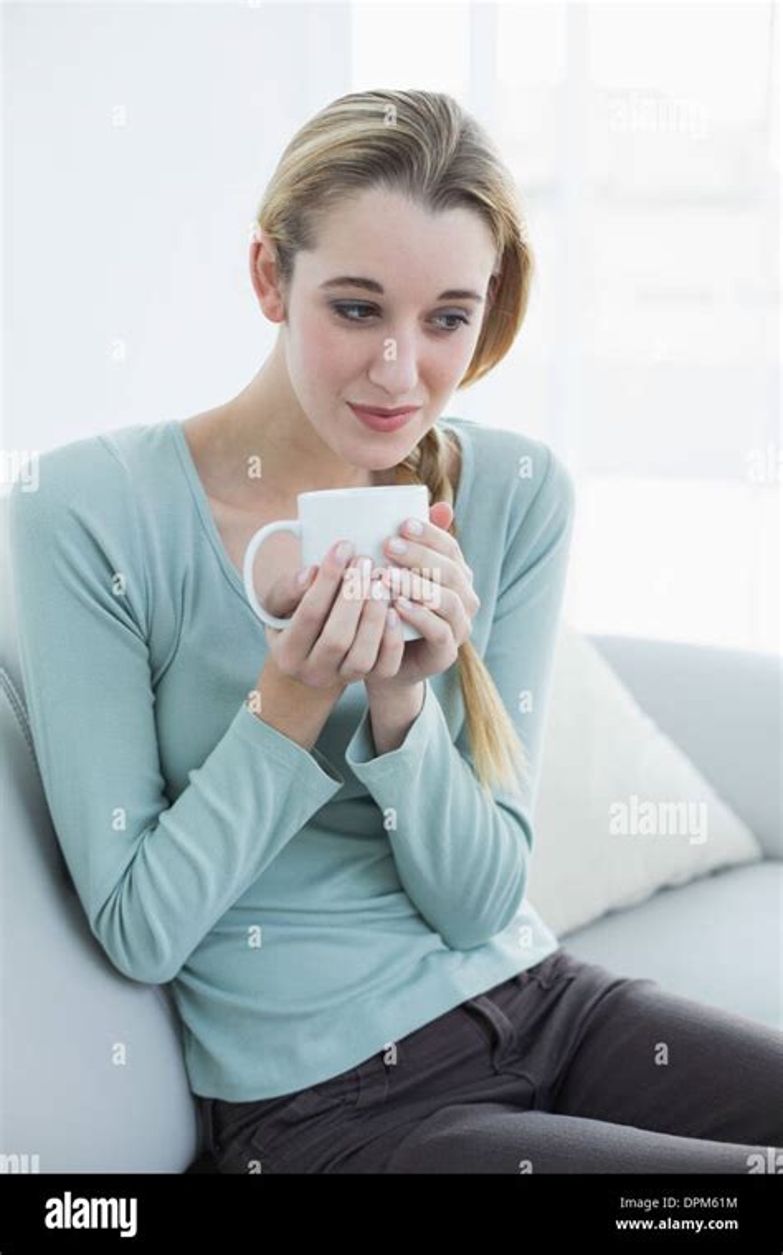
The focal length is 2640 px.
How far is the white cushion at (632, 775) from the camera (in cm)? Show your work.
Endpoints: (566, 626), (566, 936)
Real span ~ 23.5 cm
Apparent span = 936 - 626 = 310 px
Distance = focal length * real span / apparent span = 2640 * 23.5 / 310 = 200.1 cm
